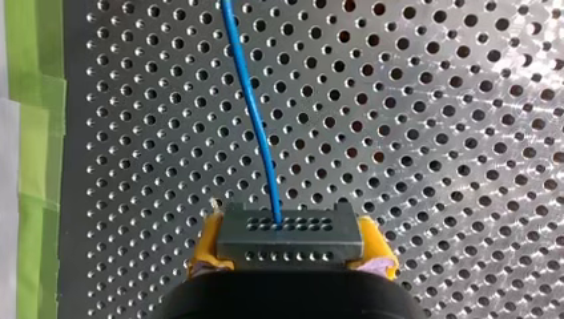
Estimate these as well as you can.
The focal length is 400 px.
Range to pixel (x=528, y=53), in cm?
26.5 centimeters
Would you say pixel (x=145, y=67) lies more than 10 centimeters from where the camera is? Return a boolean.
True
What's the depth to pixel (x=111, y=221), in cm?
34.9 centimeters
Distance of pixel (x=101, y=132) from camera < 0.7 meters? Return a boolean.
True
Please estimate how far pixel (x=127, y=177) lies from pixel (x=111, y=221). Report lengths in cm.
4.5 centimeters
